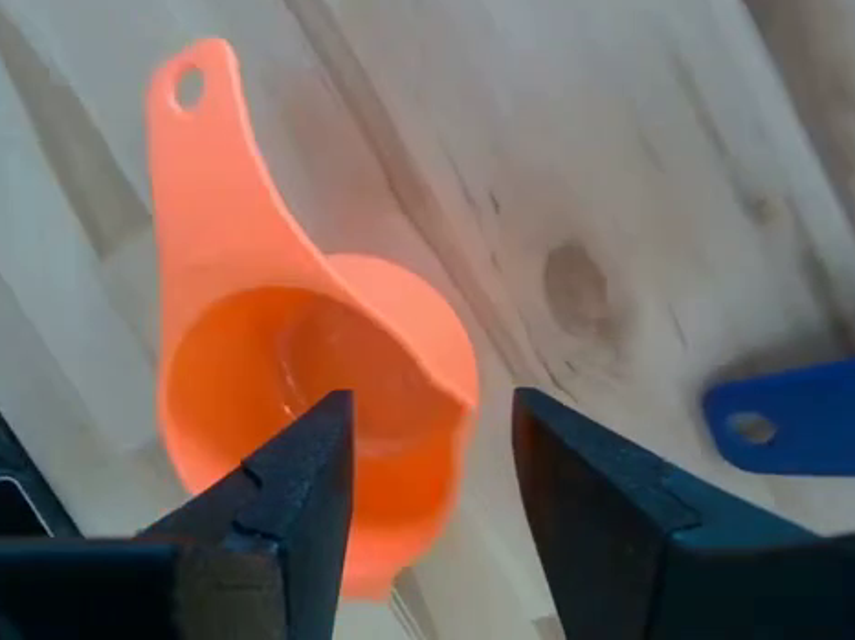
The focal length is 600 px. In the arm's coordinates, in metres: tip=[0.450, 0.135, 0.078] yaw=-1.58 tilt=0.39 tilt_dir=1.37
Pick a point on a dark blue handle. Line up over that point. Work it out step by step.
Dark blue handle: pixel (841, 406)
Spot straight below the gripper: (517, 306)
Error right in the image ≈ 0.082 m
Error up in the image ≈ -0.014 m
Image right, in the arm's axes = (cos(yaw), sin(yaw)) = (cos(-1.58), sin(-1.58)) = (-0.009, -1.000)
Image up, in the arm's axes = (-sin(yaw), cos(yaw)) = (1.000, -0.009)
Move = error right · image right + error up · image up = 0.082 · (-0.009, -1.000) + (-0.014) · (1.000, -0.009) = (-0.015, -0.082) m
New position = tip + move = (0.450, 0.135) + (-0.015, -0.082) = (0.435, 0.053) m
Distance to move = √((-0.015)² + (-0.082)²) = 0.083 m
Lined up to begin with (within 0.02 m)? 0.083 ≥ 0.02, so no
